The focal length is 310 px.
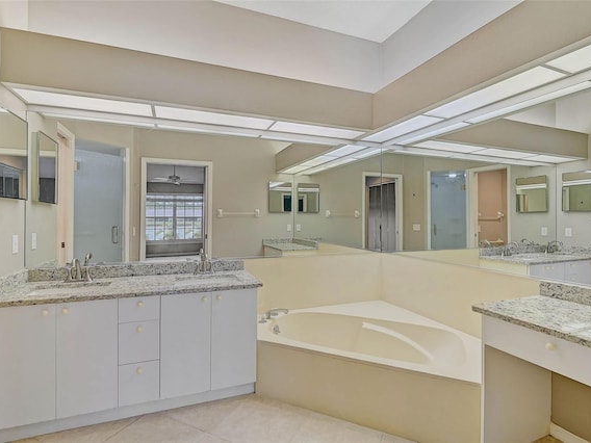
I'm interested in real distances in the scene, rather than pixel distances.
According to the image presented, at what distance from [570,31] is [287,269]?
2556mm

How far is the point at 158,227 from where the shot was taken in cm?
272

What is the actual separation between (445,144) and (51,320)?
331 cm

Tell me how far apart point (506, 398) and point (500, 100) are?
1.87 meters

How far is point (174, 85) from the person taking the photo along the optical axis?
7.46 ft

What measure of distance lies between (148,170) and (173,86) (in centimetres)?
80

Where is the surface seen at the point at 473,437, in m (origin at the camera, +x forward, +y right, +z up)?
(1.76, 1.01, -1.22)

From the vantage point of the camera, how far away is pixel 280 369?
2.33m

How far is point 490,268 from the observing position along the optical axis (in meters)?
2.41

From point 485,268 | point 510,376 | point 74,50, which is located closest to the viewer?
point 510,376

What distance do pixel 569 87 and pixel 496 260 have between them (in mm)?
1218

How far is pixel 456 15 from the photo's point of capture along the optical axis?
261cm

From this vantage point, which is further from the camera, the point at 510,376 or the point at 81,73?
the point at 81,73

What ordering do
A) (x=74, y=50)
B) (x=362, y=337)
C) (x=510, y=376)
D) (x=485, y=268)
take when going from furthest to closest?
(x=362, y=337), (x=485, y=268), (x=74, y=50), (x=510, y=376)

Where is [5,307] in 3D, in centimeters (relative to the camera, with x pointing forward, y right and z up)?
(180, -168, -50)

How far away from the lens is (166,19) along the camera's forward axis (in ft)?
8.43

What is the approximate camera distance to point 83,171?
2505mm

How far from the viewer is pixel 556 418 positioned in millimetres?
1847

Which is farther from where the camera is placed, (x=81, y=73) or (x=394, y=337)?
(x=394, y=337)

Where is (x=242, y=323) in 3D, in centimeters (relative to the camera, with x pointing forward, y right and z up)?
(231, -39, -76)

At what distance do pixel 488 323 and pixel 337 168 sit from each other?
2.33 m

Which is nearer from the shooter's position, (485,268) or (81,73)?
(81,73)

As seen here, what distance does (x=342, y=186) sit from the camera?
142 inches
